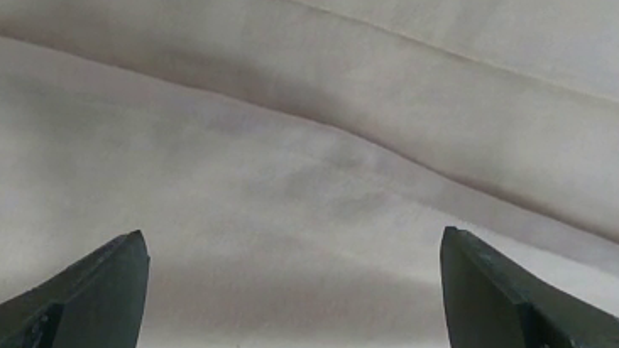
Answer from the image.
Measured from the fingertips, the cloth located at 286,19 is 6.4 centimeters away.
